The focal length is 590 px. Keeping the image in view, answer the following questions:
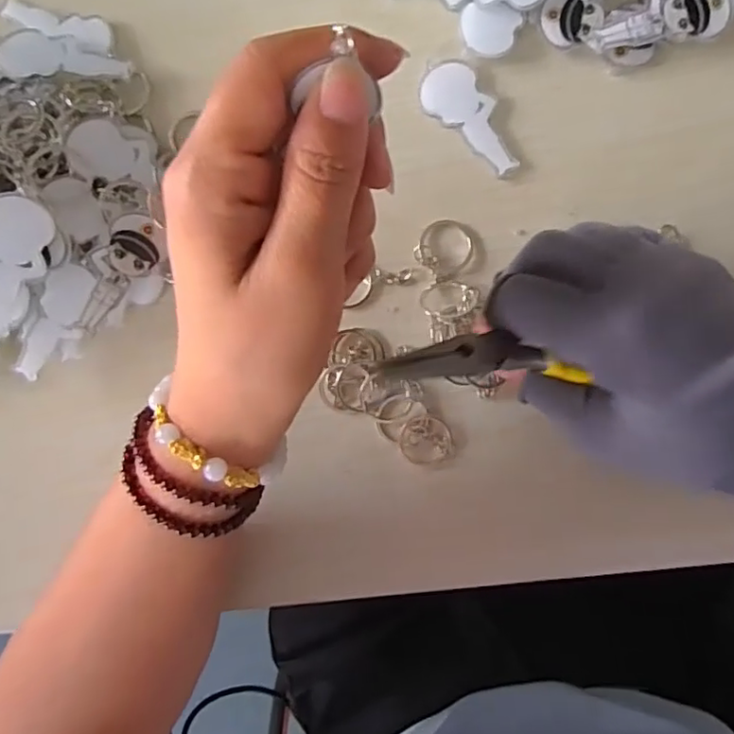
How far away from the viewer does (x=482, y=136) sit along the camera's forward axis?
26.7cm

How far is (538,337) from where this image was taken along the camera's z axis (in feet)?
0.67

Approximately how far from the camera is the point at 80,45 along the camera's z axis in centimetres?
27.2

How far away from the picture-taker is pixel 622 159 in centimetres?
26.3

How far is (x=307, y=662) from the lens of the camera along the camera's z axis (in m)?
0.49

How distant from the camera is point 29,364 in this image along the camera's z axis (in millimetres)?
269

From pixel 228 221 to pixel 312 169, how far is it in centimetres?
2.6

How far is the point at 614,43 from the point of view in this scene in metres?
0.26

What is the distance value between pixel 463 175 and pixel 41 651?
25.9 cm

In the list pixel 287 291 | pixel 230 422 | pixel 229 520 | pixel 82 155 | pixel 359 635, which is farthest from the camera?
pixel 359 635

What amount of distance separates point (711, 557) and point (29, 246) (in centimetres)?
31.3

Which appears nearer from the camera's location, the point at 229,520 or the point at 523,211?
the point at 229,520

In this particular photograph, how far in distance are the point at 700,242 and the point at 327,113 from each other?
0.19 m

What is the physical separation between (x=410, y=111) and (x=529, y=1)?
68 mm

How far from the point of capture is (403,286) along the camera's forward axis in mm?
272

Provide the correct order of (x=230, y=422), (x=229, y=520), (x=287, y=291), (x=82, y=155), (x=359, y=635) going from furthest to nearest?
1. (x=359, y=635)
2. (x=82, y=155)
3. (x=229, y=520)
4. (x=230, y=422)
5. (x=287, y=291)

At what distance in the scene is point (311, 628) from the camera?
0.49 metres

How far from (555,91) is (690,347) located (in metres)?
0.14

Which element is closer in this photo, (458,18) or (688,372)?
(688,372)

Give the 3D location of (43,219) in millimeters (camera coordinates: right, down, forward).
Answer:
(-134, -61, 244)

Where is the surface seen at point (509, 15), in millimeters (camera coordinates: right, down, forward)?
(63, -155, 260)

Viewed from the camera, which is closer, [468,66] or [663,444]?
[663,444]

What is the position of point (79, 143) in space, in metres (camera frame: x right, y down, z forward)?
(-0.124, -0.097, 0.256)
